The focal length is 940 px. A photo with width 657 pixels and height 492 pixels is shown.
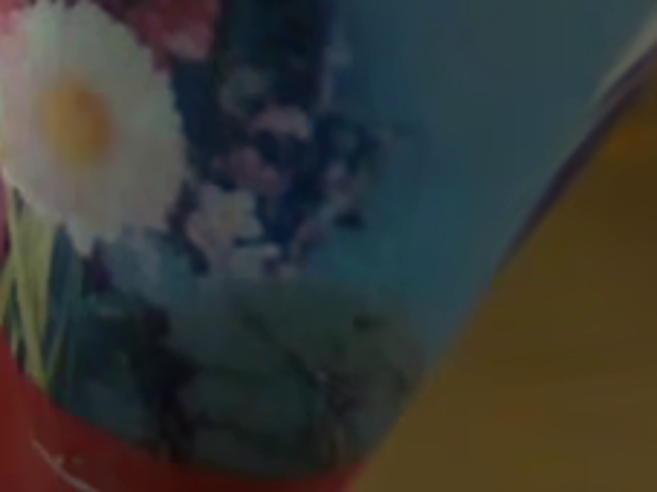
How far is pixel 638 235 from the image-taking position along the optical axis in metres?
0.321

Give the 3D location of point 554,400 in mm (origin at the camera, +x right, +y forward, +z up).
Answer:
(68, 319, -49)

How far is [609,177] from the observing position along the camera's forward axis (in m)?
0.315

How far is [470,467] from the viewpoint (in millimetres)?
312

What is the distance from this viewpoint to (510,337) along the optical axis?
311 millimetres

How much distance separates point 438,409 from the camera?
30.6 cm

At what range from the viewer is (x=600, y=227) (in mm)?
317

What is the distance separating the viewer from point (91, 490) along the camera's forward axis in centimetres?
6.7

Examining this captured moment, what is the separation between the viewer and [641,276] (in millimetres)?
323

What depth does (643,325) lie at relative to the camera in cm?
32.6
